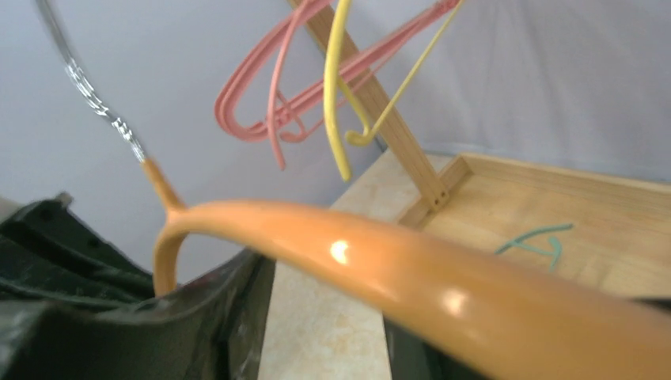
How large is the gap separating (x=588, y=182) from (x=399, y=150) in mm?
303

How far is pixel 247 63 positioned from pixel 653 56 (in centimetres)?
52.7

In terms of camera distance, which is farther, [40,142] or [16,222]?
[40,142]

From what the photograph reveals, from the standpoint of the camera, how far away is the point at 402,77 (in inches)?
32.16

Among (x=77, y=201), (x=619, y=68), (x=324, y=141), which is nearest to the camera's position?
(x=619, y=68)

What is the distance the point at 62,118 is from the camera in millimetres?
674

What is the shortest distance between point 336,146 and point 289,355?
550mm

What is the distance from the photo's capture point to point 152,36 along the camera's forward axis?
72.4 centimetres

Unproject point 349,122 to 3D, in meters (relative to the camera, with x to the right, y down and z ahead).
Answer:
(0.040, -0.207, 1.015)

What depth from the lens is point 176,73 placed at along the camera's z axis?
29.93 inches

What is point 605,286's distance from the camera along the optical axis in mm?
444

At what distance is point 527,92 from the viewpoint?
609mm

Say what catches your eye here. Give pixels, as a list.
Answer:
- pale green hanger (538, 241)
- yellow hanger (331, 95)

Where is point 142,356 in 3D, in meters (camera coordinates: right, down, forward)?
(-0.028, 0.024, 0.049)

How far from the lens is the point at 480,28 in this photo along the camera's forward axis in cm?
58.9

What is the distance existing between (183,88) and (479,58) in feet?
2.068

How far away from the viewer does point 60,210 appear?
0.222m

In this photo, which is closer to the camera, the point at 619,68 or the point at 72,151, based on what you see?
the point at 619,68
